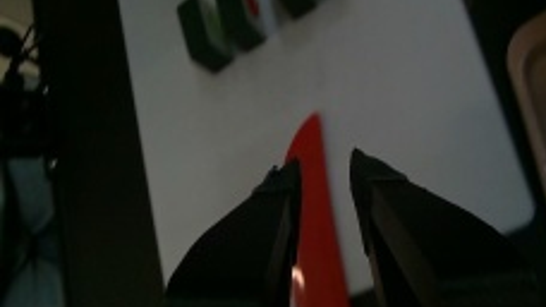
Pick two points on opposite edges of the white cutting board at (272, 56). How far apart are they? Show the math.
Real size ≈ 27.4 cm
Edges: (133, 80), (469, 24)
Size in pixels = sqrt((469 - 133)^2 + (80 - 24)^2) = 341 px
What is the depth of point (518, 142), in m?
0.233
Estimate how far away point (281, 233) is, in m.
0.099
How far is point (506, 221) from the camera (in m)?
0.230
